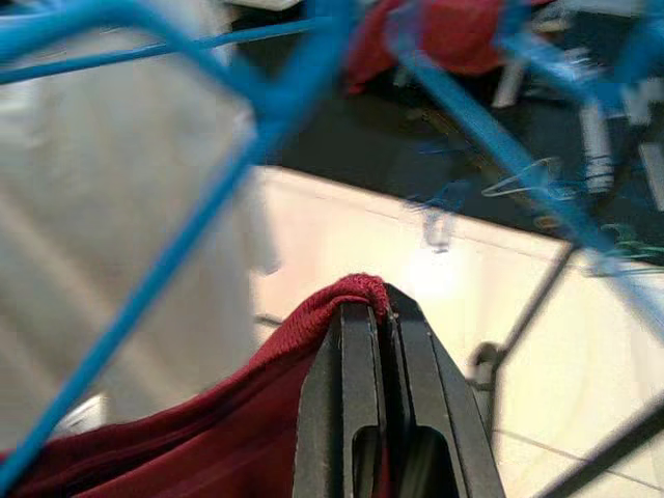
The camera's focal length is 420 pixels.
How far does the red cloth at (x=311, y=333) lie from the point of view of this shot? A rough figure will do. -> 10 cm
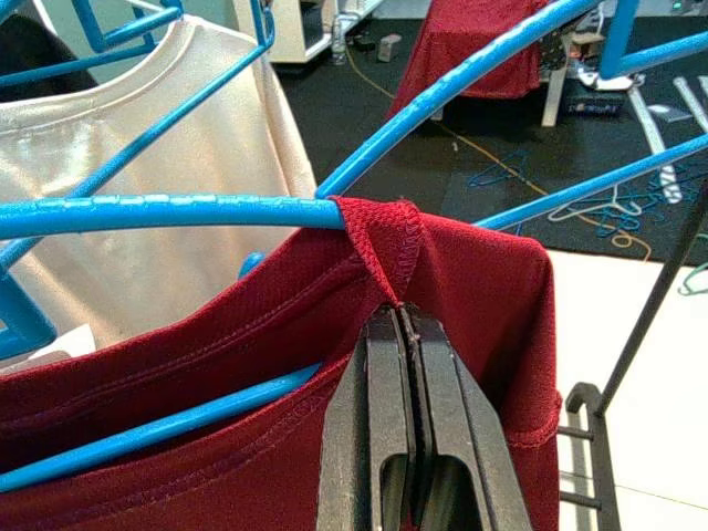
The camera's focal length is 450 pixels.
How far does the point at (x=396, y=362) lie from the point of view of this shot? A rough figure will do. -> 8 cm
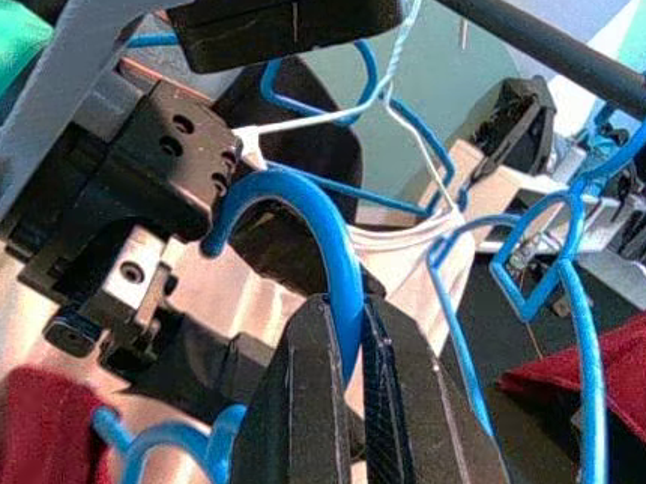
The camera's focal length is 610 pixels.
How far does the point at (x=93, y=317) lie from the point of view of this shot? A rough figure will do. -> 14 cm
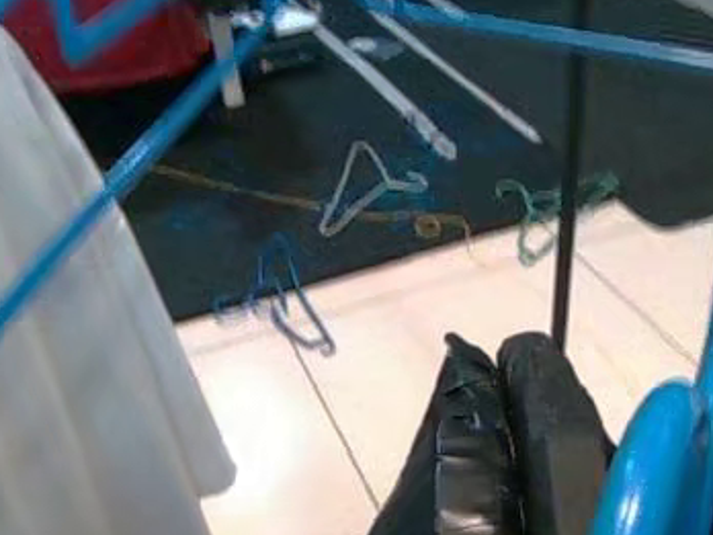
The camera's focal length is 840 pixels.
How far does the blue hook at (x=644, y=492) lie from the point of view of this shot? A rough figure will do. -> 6 cm
